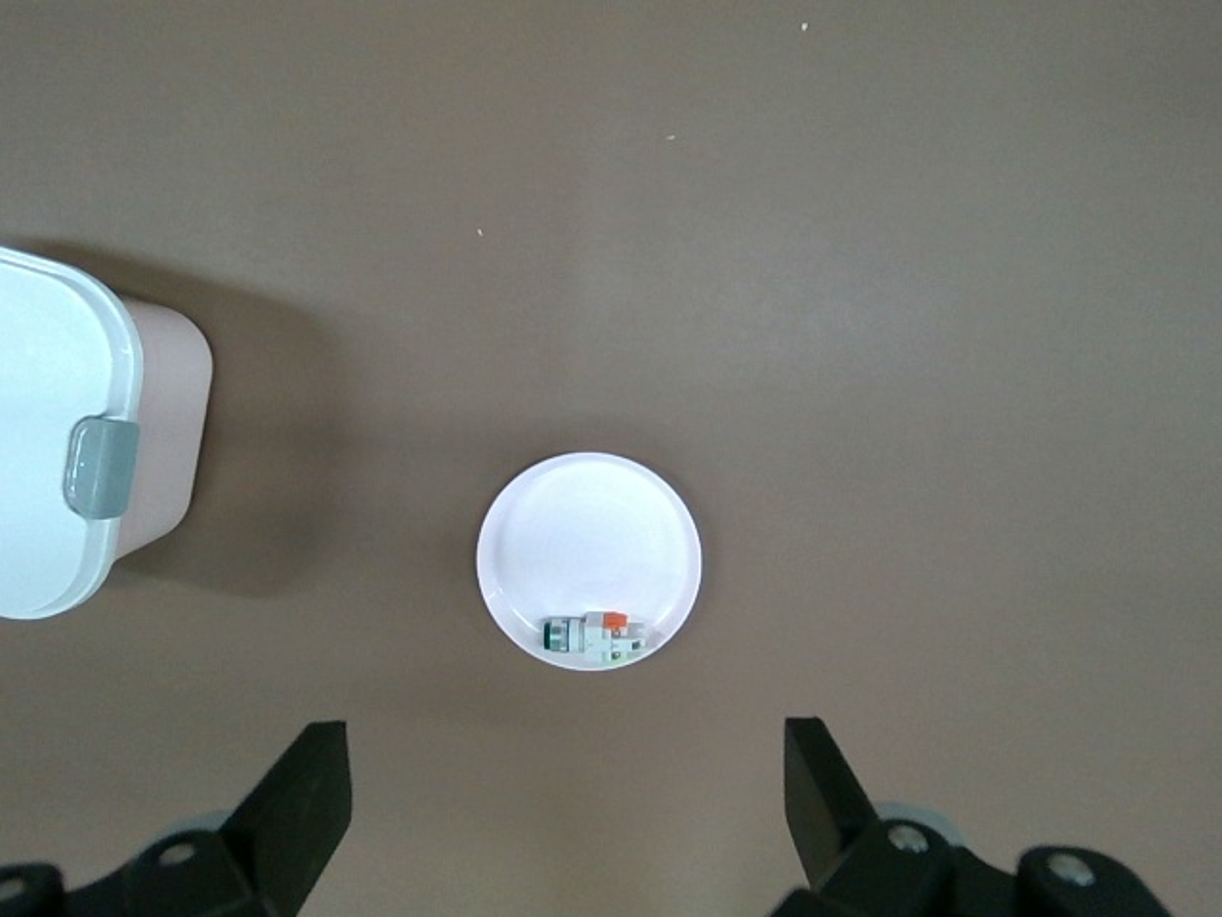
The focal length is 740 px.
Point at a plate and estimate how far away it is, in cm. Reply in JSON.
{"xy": [573, 526], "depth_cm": 61.9}
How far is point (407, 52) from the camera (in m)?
0.58
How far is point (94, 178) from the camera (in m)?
0.60
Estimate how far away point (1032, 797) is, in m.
0.64
